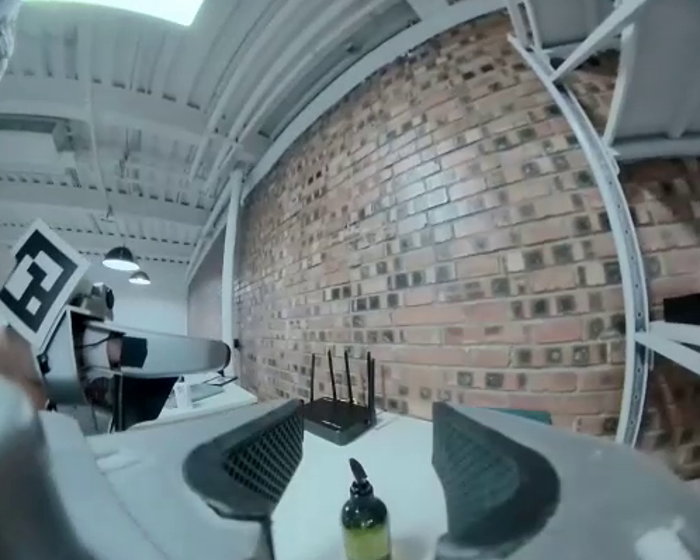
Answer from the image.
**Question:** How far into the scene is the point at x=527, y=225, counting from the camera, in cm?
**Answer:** Roughly 43.3 centimetres from the viewpoint.

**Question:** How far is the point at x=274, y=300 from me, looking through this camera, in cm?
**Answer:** Roughly 130.5 centimetres.

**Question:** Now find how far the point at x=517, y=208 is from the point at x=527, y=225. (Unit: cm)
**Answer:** Straight line: 5.4 centimetres.

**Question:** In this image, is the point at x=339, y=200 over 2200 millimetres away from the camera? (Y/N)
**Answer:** N

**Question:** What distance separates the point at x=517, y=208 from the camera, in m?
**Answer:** Somewhere near 0.454 metres.

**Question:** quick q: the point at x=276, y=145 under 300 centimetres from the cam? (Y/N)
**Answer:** Y

